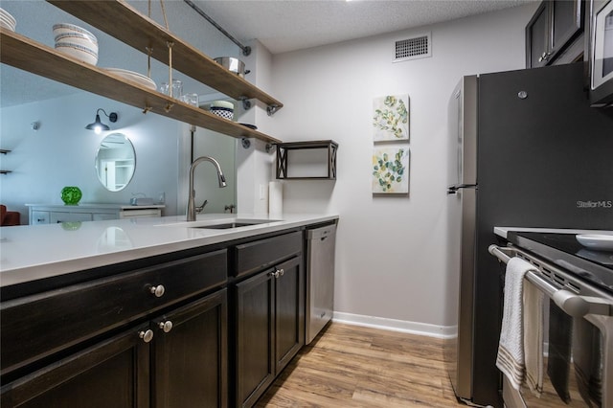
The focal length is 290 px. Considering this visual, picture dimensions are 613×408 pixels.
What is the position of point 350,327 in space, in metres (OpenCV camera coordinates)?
(0.37, 1.04, 2.43)

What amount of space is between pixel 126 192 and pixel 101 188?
583 mm

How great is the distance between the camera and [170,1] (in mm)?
2020

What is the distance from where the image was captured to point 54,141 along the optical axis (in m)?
4.32

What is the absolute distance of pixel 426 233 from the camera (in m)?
2.29

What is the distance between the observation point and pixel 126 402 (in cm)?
77

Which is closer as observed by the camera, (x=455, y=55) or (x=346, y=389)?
(x=346, y=389)

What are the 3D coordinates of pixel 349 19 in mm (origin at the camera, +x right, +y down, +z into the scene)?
(324, -1402, 2195)

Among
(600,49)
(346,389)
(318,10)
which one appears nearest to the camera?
(600,49)

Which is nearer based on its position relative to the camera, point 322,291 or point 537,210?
point 537,210

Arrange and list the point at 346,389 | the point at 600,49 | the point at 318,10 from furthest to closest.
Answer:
1. the point at 318,10
2. the point at 346,389
3. the point at 600,49

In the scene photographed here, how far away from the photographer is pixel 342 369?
179 centimetres

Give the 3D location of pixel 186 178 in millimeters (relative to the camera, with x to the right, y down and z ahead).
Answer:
(-1374, -290, 3299)

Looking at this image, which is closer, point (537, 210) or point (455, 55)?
point (537, 210)

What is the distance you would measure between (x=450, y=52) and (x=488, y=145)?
1183 millimetres

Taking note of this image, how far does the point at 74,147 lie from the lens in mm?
4180

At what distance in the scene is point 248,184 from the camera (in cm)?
253

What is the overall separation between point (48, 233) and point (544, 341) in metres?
1.72

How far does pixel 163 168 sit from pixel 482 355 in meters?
3.52

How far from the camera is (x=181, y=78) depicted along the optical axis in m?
3.19

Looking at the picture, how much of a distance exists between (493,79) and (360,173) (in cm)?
120

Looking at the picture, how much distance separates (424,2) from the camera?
79.0 inches

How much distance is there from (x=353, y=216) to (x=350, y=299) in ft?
2.36
